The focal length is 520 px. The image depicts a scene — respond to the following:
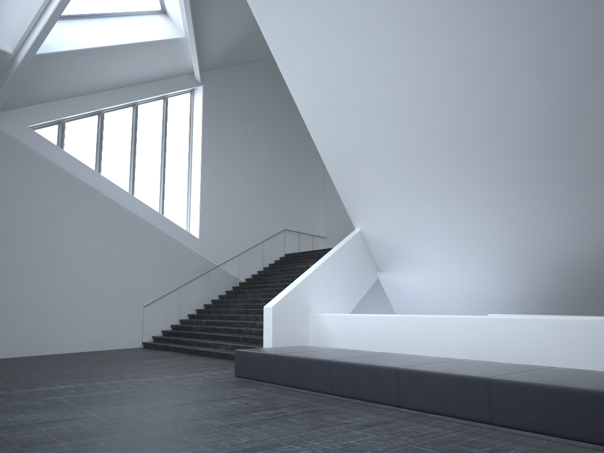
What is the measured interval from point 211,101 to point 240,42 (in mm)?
2486

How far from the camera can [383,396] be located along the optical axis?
20.0ft

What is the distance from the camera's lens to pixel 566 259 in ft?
37.7

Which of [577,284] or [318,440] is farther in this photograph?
[577,284]

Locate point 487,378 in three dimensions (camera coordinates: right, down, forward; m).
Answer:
(1.81, 1.48, 5.11)

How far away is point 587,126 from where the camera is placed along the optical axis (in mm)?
8666

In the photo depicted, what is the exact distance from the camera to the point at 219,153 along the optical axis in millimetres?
20243

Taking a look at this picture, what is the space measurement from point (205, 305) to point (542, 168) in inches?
494

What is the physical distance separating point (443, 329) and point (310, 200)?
15795mm

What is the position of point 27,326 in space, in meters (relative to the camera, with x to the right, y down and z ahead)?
(-7.16, 2.61, 13.65)

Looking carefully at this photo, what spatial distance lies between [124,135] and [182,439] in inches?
559

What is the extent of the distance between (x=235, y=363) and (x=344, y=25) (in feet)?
22.4

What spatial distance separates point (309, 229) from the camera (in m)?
25.0

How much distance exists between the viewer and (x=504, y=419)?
4927 mm

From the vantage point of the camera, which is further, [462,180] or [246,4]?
[246,4]

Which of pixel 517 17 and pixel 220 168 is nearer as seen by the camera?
pixel 517 17

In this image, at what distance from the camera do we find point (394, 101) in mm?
11235

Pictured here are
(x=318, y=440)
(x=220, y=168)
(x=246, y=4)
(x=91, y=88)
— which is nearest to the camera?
(x=318, y=440)

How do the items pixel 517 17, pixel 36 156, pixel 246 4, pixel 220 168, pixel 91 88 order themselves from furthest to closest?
pixel 220 168 > pixel 246 4 > pixel 91 88 > pixel 36 156 > pixel 517 17

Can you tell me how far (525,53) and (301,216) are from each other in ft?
54.7

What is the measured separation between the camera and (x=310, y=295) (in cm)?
1323

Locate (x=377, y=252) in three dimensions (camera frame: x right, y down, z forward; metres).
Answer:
(2.49, 0.85, 17.29)

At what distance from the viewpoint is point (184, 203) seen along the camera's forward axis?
1936 cm
